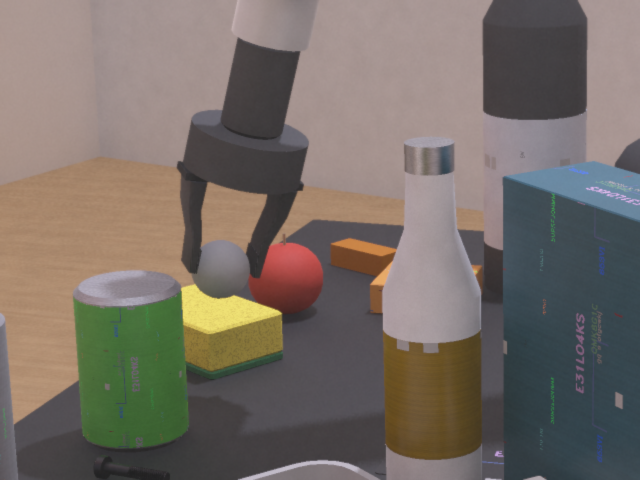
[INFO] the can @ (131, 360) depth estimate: 1.20 m
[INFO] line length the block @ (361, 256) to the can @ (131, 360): 0.45 m
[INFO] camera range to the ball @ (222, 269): 1.28 m
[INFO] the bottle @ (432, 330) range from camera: 1.07 m
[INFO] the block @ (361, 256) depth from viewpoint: 1.62 m
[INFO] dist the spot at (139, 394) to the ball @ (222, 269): 0.12 m
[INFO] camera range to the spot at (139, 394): 1.21 m
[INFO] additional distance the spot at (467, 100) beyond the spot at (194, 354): 3.95 m
